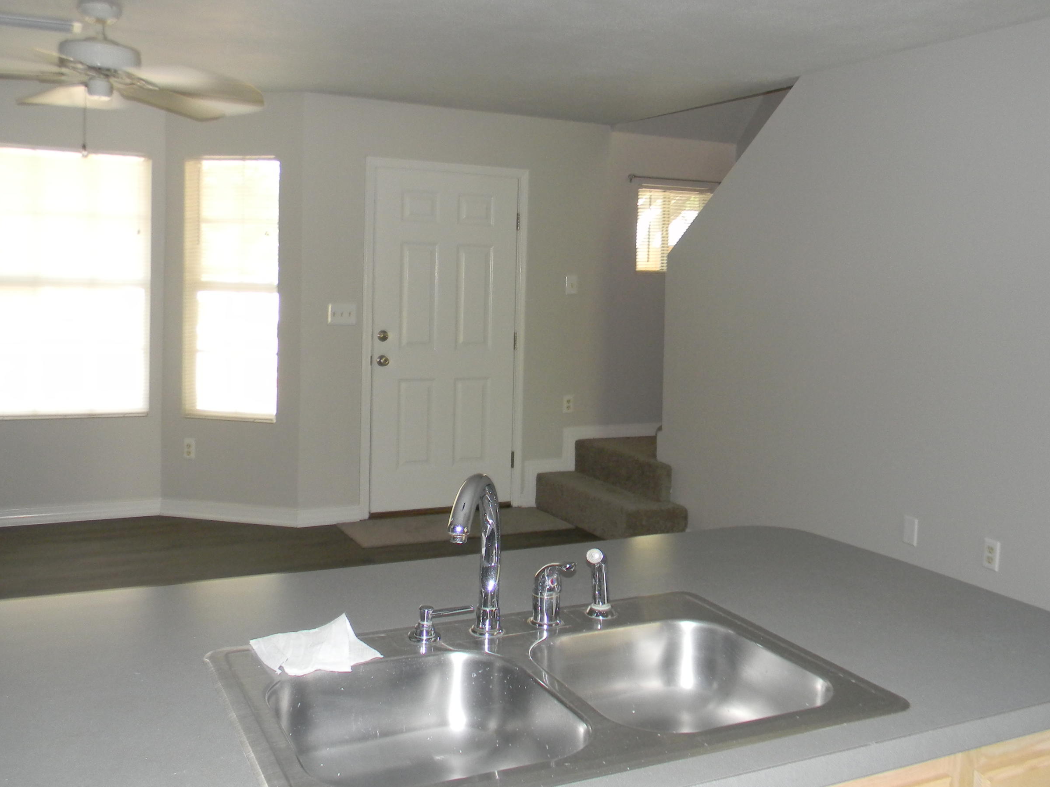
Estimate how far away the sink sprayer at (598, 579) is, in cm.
176.4
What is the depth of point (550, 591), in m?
1.662
